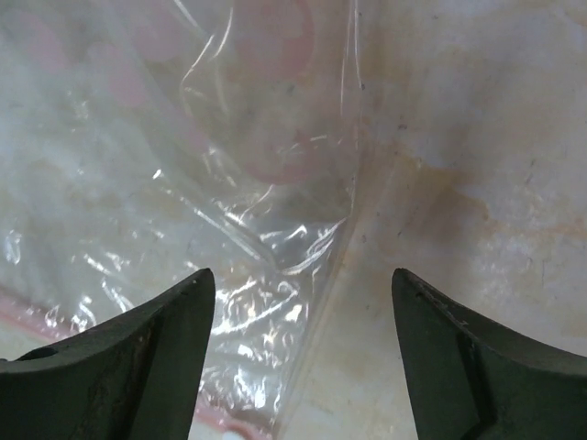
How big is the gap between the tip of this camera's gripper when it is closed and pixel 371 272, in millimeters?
34

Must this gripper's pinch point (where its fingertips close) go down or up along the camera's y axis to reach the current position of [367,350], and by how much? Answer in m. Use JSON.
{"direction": "down", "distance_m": 0.037}

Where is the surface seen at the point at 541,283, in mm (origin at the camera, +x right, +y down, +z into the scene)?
(96, 25, 147)

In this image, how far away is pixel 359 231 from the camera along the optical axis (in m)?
0.164

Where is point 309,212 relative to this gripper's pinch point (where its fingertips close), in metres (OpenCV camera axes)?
(0.003, -0.025, 0.020)

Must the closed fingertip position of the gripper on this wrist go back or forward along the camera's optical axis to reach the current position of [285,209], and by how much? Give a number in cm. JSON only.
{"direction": "forward", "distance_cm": 2.3}

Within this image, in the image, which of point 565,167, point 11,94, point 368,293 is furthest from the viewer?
point 11,94

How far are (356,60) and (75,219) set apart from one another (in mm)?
160

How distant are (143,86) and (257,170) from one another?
0.210 ft

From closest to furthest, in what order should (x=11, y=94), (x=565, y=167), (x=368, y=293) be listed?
1. (x=565, y=167)
2. (x=368, y=293)
3. (x=11, y=94)

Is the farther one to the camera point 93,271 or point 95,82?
point 93,271

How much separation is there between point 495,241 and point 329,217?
0.066 metres

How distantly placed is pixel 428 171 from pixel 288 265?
72mm

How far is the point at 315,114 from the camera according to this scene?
15.9 cm

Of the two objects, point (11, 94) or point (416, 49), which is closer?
point (416, 49)

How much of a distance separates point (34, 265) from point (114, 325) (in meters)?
0.166

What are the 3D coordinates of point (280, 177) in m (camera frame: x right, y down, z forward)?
(-0.005, -0.018, 0.169)

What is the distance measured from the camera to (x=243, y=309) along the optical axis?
19.1 cm

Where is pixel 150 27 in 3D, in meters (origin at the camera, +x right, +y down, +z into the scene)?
(-0.061, -0.082, 0.172)

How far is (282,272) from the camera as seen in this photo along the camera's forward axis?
180mm

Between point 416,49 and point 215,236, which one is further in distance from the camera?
point 215,236

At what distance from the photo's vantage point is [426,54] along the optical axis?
142mm

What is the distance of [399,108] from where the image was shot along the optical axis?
5.86 inches

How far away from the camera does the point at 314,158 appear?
0.535ft

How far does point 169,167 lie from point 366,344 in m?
0.120

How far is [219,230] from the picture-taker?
0.605ft

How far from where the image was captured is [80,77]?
18.8 cm
